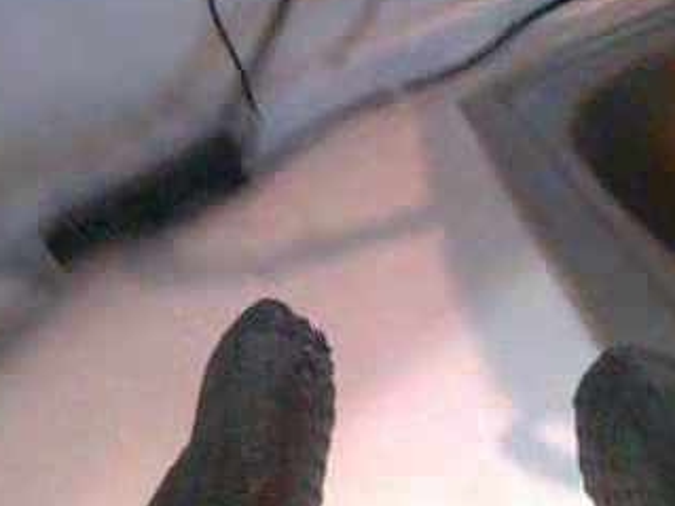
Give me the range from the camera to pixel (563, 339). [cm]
That's 25.0 centimeters.

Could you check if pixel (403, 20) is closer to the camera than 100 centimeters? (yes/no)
Yes

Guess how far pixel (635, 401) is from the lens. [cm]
That's 8.3 centimeters.

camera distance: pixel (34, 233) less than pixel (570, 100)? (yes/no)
No

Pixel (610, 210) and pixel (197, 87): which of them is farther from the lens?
That's pixel (197, 87).

